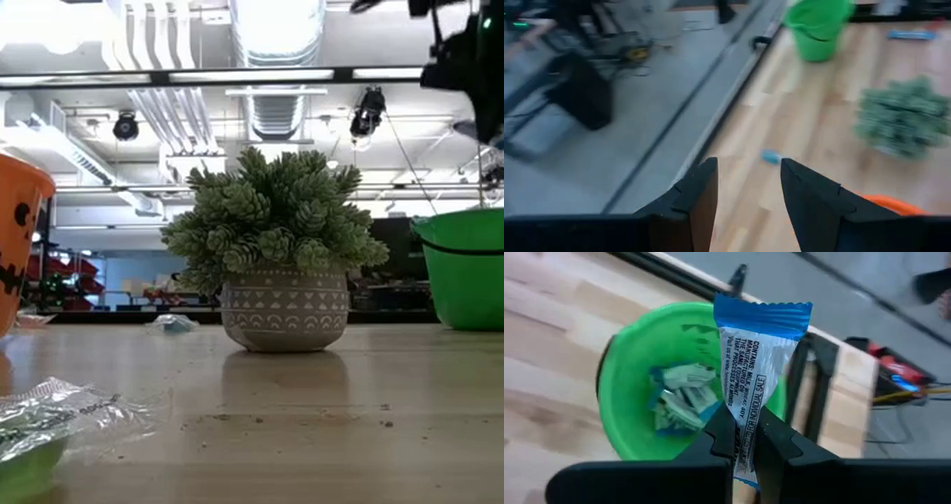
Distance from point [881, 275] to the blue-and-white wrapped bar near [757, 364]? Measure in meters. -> 2.199 metres
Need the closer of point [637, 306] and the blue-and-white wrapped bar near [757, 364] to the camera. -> the blue-and-white wrapped bar near [757, 364]
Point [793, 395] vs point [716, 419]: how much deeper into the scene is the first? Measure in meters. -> 0.279 metres
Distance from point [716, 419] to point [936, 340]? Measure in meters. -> 2.467 metres
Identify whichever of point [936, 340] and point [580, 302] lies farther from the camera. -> point [936, 340]
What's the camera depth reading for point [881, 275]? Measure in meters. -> 1.749 metres
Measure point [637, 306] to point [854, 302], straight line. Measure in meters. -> 1.713 metres
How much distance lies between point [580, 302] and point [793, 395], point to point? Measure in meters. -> 0.338 metres
